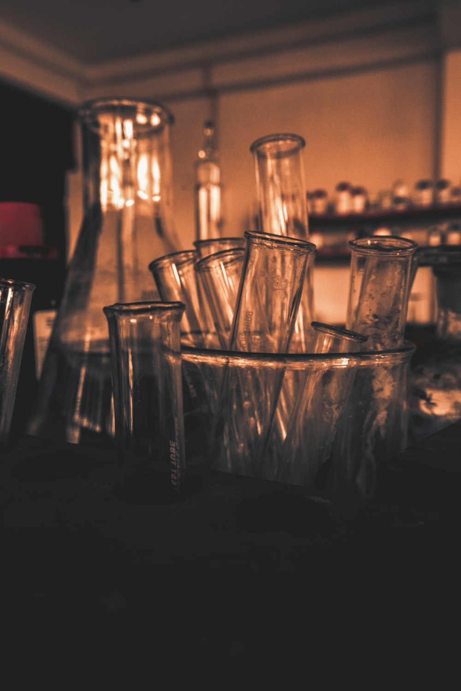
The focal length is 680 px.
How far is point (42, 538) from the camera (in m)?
0.243
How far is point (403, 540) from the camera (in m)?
0.240
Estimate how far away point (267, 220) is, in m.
0.370
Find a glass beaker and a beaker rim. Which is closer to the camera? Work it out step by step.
Glass beaker: at (105, 262), depth ≈ 42.3 cm
Beaker rim: at (303, 357), depth ≈ 28.0 cm
Depths: 28.0 < 42.3
Closer to the camera: beaker rim
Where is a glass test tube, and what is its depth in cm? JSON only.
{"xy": [258, 335], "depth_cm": 31.5}
